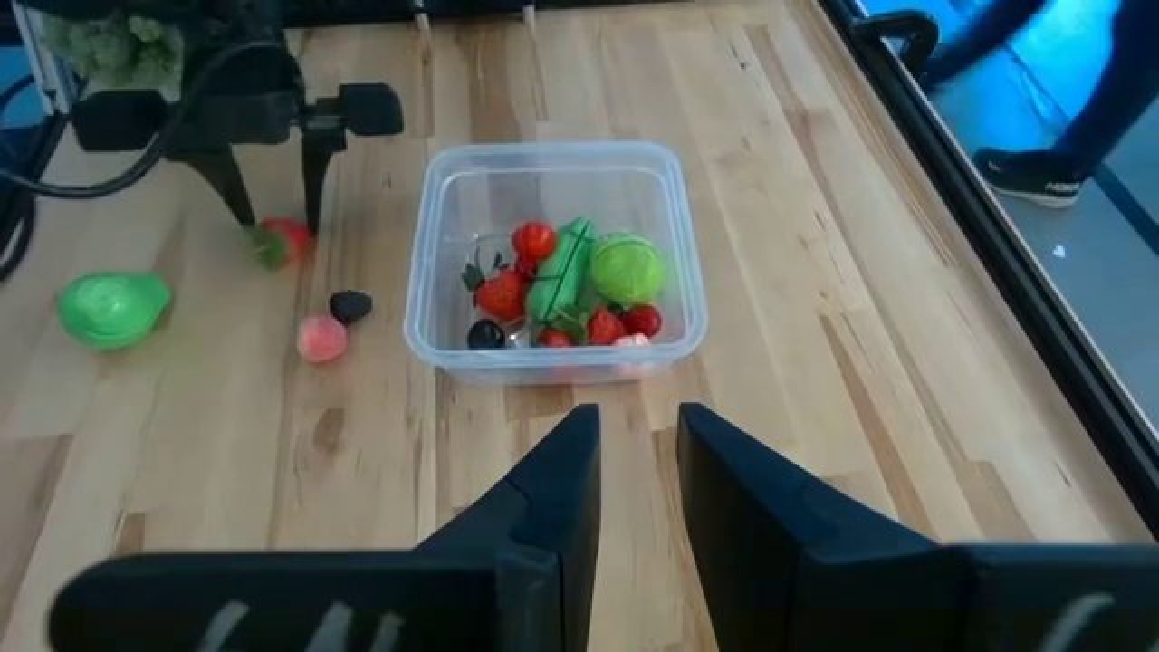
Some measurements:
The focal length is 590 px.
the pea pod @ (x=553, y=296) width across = 3.0 centimeters
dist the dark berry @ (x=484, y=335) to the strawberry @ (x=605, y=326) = 7.9 centimeters
